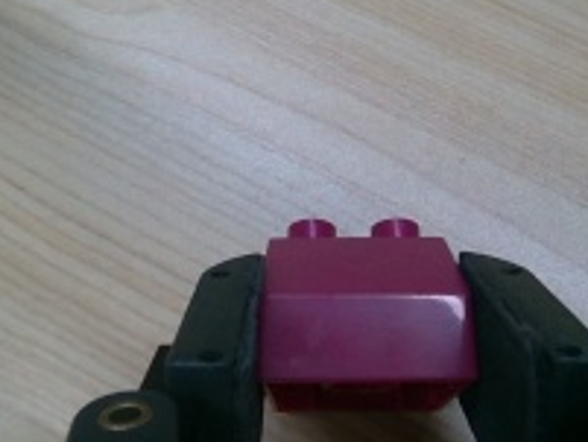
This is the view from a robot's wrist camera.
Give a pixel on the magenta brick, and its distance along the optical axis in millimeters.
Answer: x=361, y=323, 83 mm
